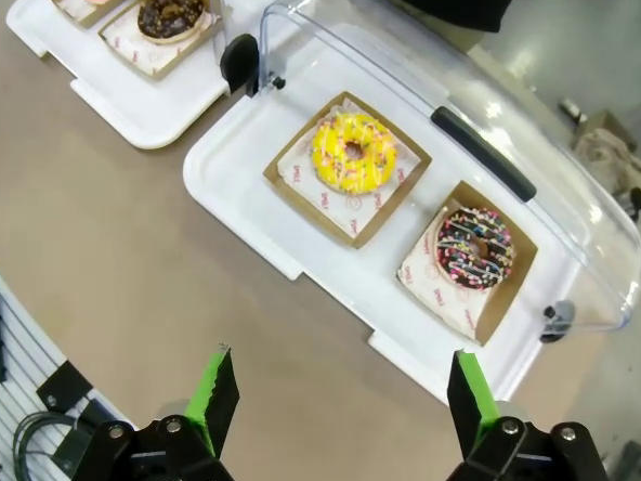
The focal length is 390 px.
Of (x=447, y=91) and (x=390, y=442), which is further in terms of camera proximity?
(x=390, y=442)

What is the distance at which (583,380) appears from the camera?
1.426 feet

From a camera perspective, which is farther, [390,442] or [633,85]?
[633,85]

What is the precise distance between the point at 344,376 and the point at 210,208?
0.745 ft

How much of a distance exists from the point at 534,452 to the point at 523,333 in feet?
1.258

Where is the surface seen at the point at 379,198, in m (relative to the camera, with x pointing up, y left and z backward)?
(0.047, -0.066, -0.435)

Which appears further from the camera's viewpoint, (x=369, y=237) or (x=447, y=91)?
(x=369, y=237)

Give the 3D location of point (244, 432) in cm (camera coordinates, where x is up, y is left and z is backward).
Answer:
(-20.7, 8.3, -38.4)

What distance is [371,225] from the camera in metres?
0.421

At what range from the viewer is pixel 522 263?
1.367 ft

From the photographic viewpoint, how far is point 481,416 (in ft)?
0.317

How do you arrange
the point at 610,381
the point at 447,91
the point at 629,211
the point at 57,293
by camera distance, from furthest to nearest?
the point at 610,381, the point at 629,211, the point at 57,293, the point at 447,91

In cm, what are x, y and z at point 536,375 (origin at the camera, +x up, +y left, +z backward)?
(-17.0, -27.4, -42.6)

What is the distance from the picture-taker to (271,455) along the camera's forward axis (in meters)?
0.383

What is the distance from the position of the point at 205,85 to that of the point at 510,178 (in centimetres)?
35.2

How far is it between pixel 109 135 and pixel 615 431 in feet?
6.057

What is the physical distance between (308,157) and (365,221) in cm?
9.5

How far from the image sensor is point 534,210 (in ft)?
0.858

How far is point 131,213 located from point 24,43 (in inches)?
14.66

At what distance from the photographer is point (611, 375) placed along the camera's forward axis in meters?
1.169

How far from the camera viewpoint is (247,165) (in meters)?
0.424

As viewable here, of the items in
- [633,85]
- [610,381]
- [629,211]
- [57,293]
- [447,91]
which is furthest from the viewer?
[633,85]

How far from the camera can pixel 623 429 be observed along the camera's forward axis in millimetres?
1137
